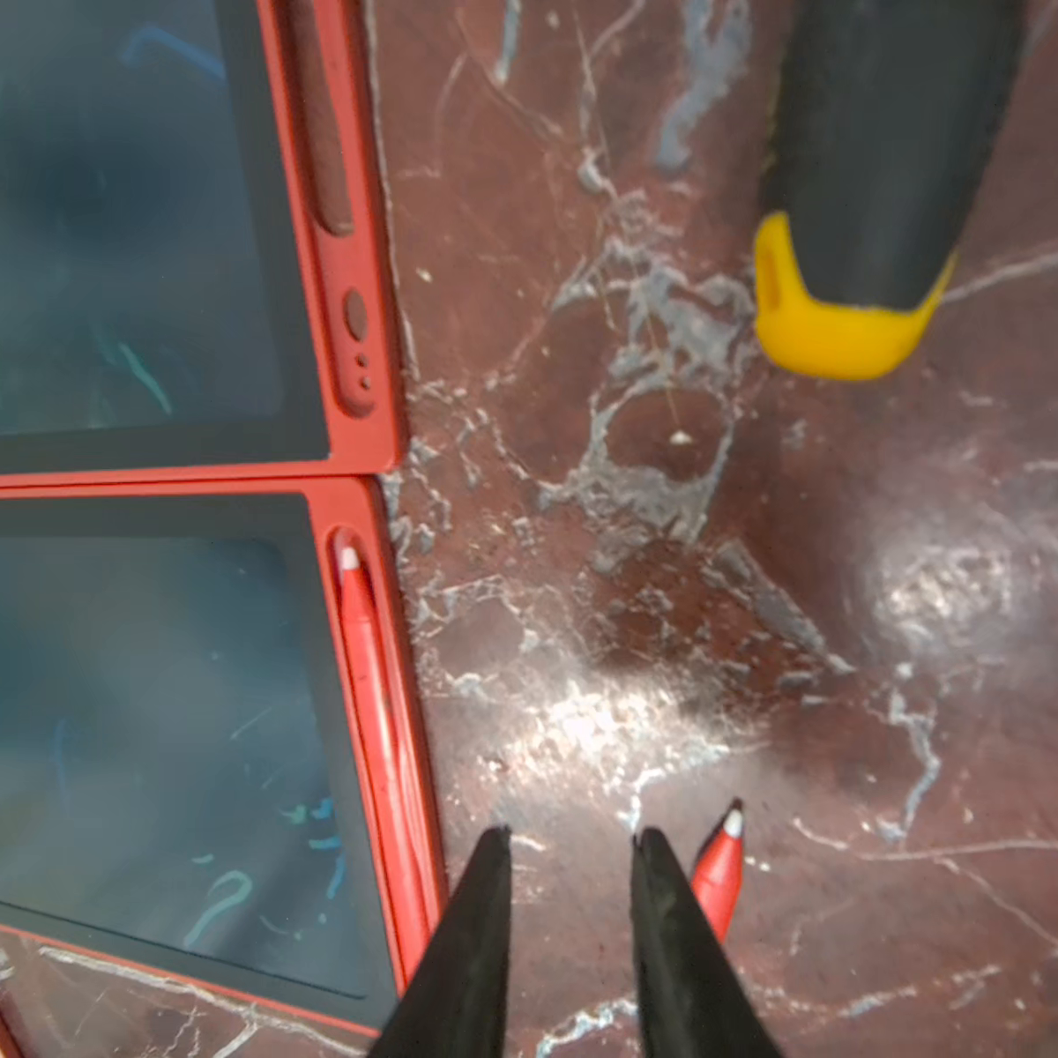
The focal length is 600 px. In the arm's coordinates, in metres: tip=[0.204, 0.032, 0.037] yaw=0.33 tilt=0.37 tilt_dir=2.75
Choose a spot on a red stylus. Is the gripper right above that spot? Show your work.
Red stylus: at (719, 865)
Where the gripper would land: (612, 749)
Error right in the picture: about 0.023 m
Error up in the picture: about -0.019 m
Picture right, in the arm's axes = (cos(yaw), sin(yaw)) = (cos(0.33), sin(0.33)) = (0.946, 0.324)
Picture up, in the arm's axes = (-sin(yaw), cos(yaw)) = (-0.324, 0.946)
Move = error right * picture right + error up * picture up = 0.023 * (0.946, 0.324) + (-0.019) * (-0.324, 0.946) = (0.028, -0.011) m
New position = tip + move = (0.204, 0.032) + (0.028, -0.011) = (0.232, 0.021) m
Length of the move = sqrt(0.028^2 + (-0.011)^2) = 0.030 m
Lined up (within 0.02 m)? 0.030 >= 0.02, so no
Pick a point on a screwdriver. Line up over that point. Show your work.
Screwdriver: at (896, 71)
Where the gripper would land: (612, 749)
Error right in the picture: about 0.036 m
Error up in the picture: about 0.100 m
Picture right, in the arm's axes = (cos(yaw), sin(yaw)) = (cos(0.33), sin(0.33)) = (0.946, 0.324)
Picture up, in the arm's axes = (-sin(yaw), cos(yaw)) = (-0.324, 0.946)
Move = error right * picture right + error up * picture up = 0.036 * (0.946, 0.324) + 0.100 * (-0.324, 0.946) = (0.002, 0.106) m
New position = tip + move = (0.204, 0.032) + (0.002, 0.106) = (0.206, 0.138) m
Length of the move = sqrt(0.002^2 + 0.106^2) = 0.106 m
Lined up to begin with (within 0.02 m)? 0.106 >= 0.02, so no
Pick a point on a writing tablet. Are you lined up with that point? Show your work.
Writing tablet: at (79, 655)
Where the gripper would land: (612, 749)
Error right in the picture: about -0.144 m
Error up in the picture: about 0.002 m
Picture right, in the arm's axes = (cos(yaw), sin(yaw)) = (cos(0.33), sin(0.33)) = (0.946, 0.324)
Picture up, in the arm's axes = (-sin(yaw), cos(yaw)) = (-0.324, 0.946)
Move = error right * picture right + error up * picture up = -0.144 * (0.946, 0.324) + 0.002 * (-0.324, 0.946) = (-0.137, -0.045) m
New position = tip + move = (0.204, 0.032) + (-0.137, -0.045) = (0.067, -0.013) m
Length of the move = sqrt((-0.137)^2 + (-0.045)^2) = 0.144 m
Lined up (within 0.02 m)? 0.144 >= 0.02, so no
